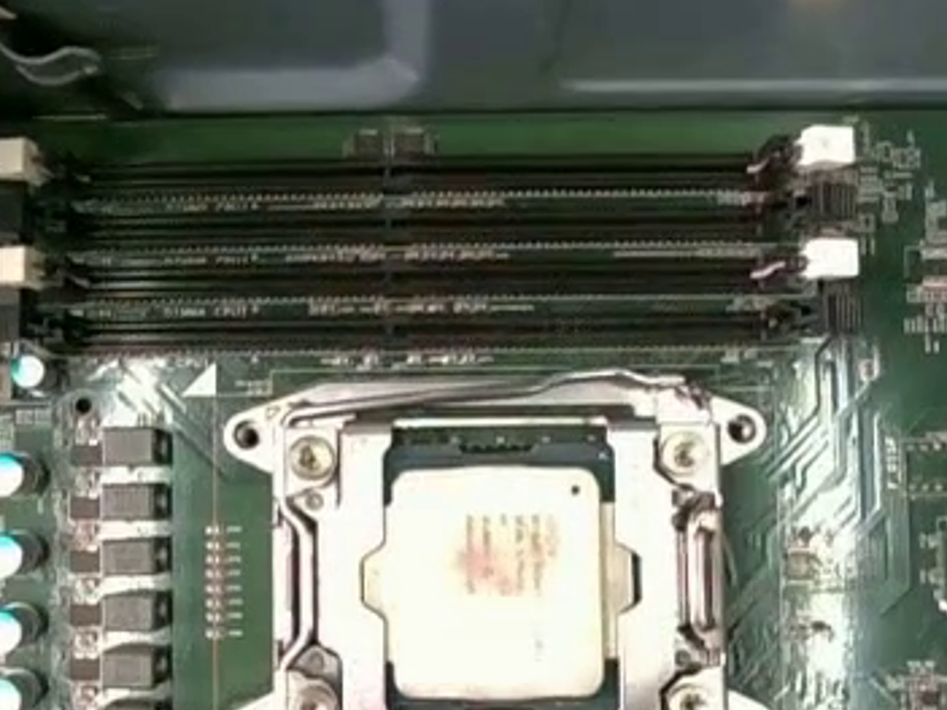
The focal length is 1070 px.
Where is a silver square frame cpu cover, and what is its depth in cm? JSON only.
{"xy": [710, 579], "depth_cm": 19.6}
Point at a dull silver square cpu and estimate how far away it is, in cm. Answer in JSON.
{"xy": [484, 576], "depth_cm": 19.4}
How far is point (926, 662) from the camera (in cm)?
20.0
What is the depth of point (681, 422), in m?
0.200
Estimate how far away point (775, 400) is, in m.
0.204
